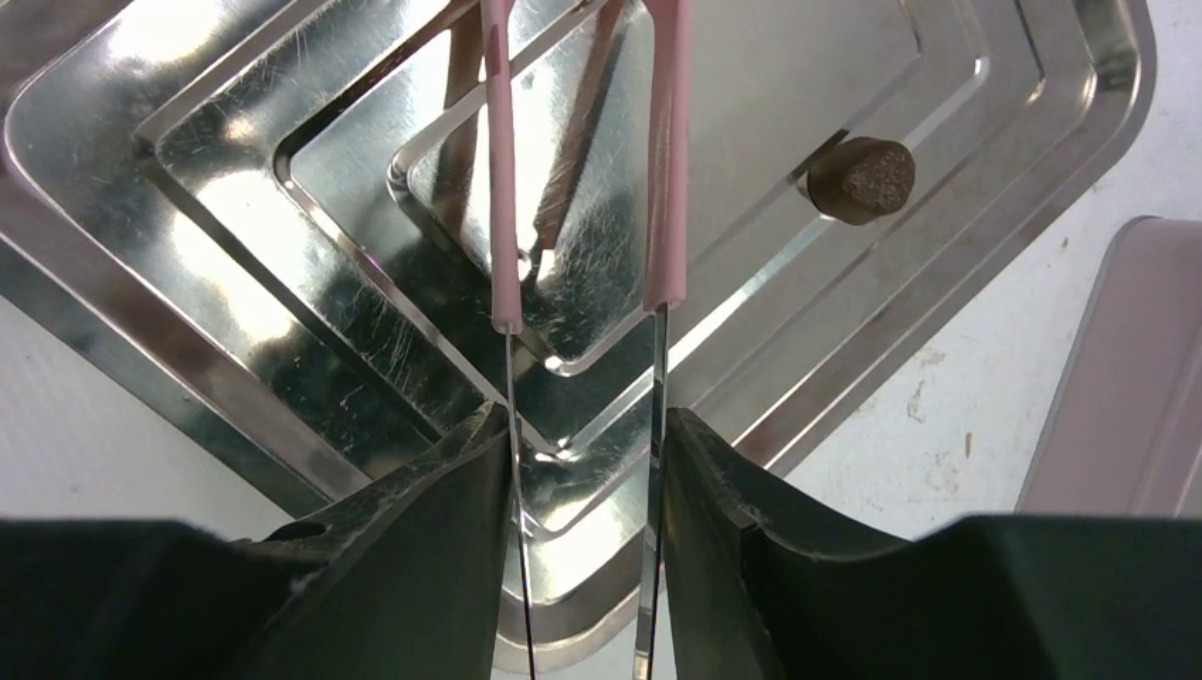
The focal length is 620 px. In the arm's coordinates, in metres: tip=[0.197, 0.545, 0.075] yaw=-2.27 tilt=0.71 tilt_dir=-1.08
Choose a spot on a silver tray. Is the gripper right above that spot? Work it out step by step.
Silver tray: pixel (244, 213)
Spot straight below the gripper: (533, 356)
Offset right in the image: about -0.079 m
Offset up in the image: about 0.047 m
Image right, in the arm's axes = (cos(yaw), sin(yaw)) = (cos(-2.27), sin(-2.27)) = (-0.644, -0.765)
Image up, in the arm's axes = (-sin(yaw), cos(yaw)) = (0.765, -0.644)
Move = offset right * image right + offset up * image up = -0.079 * (-0.644, -0.765) + 0.047 * (0.765, -0.644) = (0.087, 0.030) m
New position = tip + move = (0.197, 0.545) + (0.087, 0.030) = (0.284, 0.575) m
Length of the move = sqrt(0.087^2 + 0.030^2) = 0.092 m
Lined up (within 0.02 m)? 0.092 >= 0.02, so no
